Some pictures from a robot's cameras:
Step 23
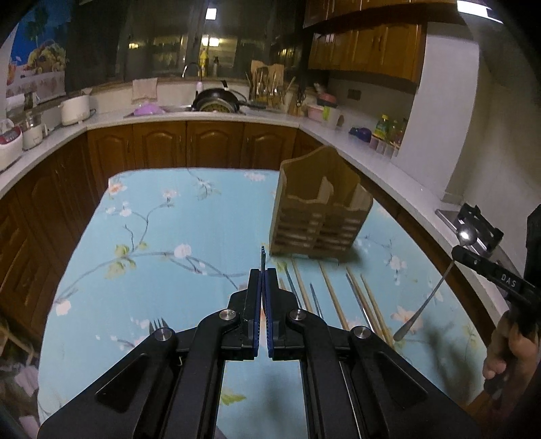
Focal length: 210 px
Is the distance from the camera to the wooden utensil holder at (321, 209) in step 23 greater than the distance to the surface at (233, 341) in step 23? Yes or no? Yes
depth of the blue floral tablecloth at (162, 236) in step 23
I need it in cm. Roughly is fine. 34 centimetres
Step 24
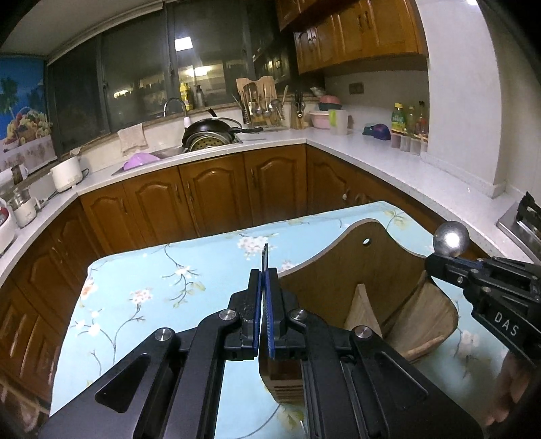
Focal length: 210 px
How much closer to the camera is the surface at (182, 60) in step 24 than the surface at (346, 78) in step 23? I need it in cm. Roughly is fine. 19 centimetres
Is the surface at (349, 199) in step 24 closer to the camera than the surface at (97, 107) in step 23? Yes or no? Yes
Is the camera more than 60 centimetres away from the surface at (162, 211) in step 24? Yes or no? Yes
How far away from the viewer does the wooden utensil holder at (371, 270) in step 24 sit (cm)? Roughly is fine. 13 centimetres
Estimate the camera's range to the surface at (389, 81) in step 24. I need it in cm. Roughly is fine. 87 centimetres
